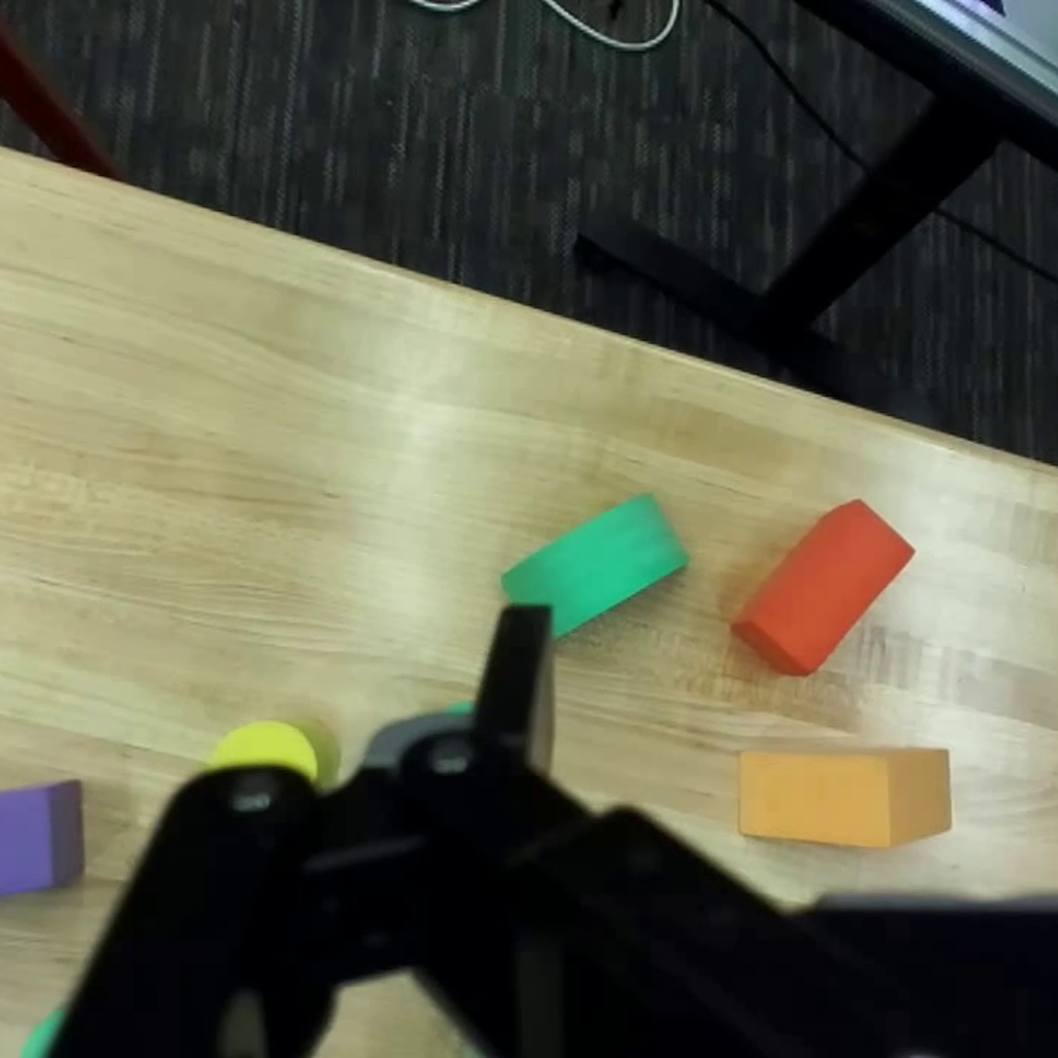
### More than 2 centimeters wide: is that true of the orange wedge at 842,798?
Yes

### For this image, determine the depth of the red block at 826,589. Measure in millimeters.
469

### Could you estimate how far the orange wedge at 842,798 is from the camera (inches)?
18.2

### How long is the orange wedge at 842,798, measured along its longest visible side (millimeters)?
99

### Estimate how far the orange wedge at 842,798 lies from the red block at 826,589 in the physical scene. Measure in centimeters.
8.9

